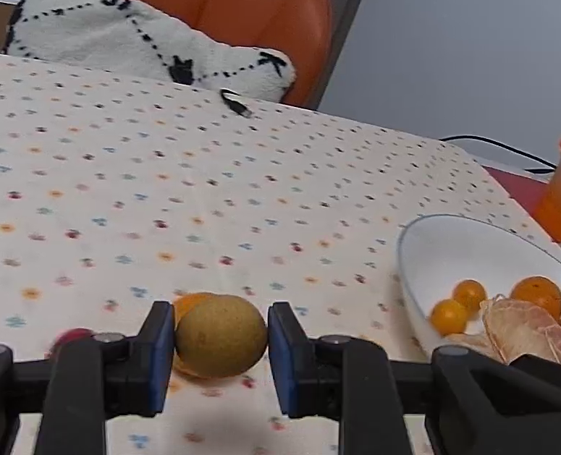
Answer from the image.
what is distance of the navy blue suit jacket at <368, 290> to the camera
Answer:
This image doesn't seem to have a navy blue suit jacket in it.
